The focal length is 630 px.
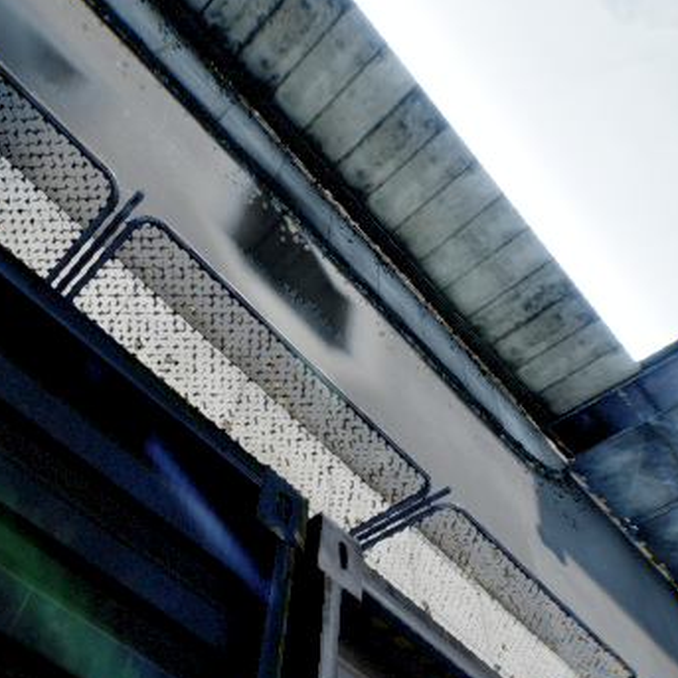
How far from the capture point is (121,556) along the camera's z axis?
5.58 feet

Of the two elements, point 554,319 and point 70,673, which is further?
point 554,319

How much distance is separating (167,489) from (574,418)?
841 inches

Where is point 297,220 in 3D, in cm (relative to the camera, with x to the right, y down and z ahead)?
(-106, -273, 1555)

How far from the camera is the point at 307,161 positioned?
707 inches

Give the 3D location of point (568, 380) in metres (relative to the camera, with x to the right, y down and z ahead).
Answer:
(7.13, 1.46, 21.11)

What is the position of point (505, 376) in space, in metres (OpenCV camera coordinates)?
(5.19, 1.34, 21.07)

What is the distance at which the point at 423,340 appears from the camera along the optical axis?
17208mm

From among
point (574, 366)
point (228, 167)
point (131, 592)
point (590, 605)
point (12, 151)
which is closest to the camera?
point (131, 592)

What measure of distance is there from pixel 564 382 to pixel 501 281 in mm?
4217

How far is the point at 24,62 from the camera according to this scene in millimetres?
9725

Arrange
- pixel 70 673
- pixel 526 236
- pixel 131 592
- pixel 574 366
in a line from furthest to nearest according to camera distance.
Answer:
pixel 574 366 → pixel 526 236 → pixel 131 592 → pixel 70 673

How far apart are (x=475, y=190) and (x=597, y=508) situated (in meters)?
12.0

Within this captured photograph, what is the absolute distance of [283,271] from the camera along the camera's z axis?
508 inches

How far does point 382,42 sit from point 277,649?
16.9 metres

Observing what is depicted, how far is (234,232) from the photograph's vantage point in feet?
39.8

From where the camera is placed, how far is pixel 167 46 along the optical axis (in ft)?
49.2

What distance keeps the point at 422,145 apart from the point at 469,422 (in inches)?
289

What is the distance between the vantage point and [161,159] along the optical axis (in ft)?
37.8

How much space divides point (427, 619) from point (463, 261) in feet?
56.7

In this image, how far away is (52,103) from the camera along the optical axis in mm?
9625

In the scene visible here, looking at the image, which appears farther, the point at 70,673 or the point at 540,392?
the point at 540,392

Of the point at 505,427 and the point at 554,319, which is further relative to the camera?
the point at 554,319
